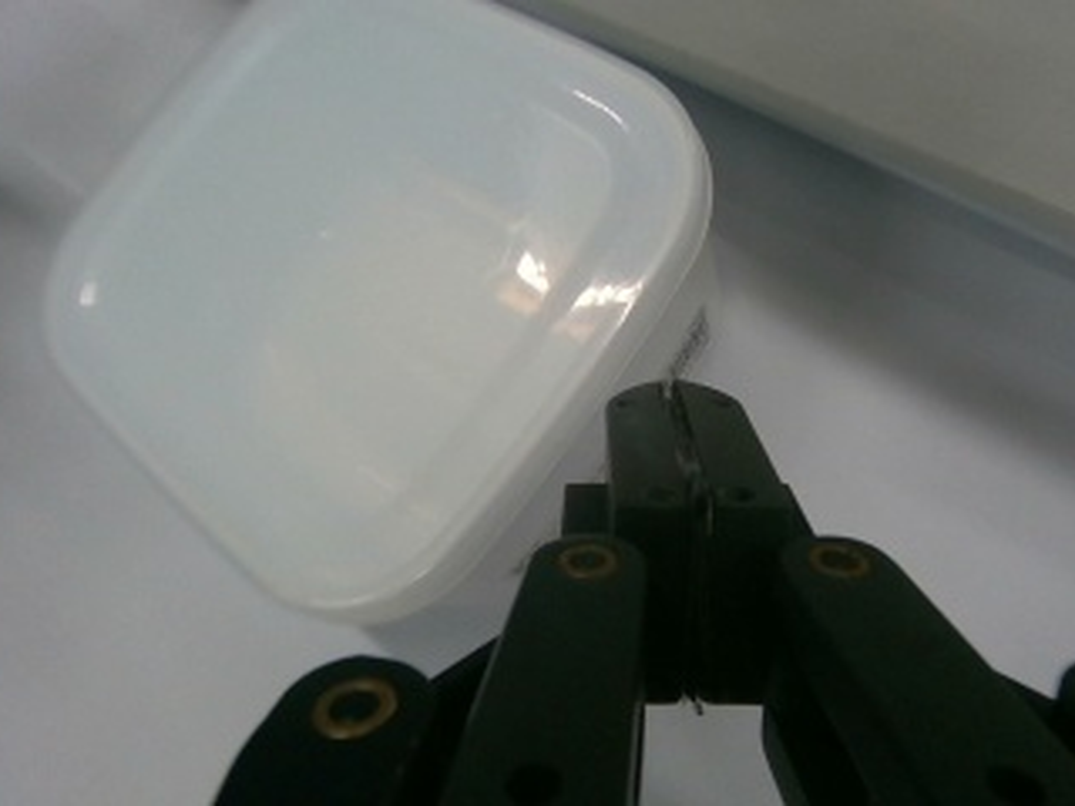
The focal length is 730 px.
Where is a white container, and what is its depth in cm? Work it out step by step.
Pixel: (377, 266)
Edge pixels: (169, 491), (591, 48)
Span in the image = √((591 - 169)² + (491 - 48)²) = 612 px
True span ≈ 11.2 cm
Distance from the camera = focal length · true span / span in the image = 730 · 11.2 / 612 = 13.4 cm
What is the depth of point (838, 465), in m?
0.16
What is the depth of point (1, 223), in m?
0.26
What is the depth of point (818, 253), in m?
0.18
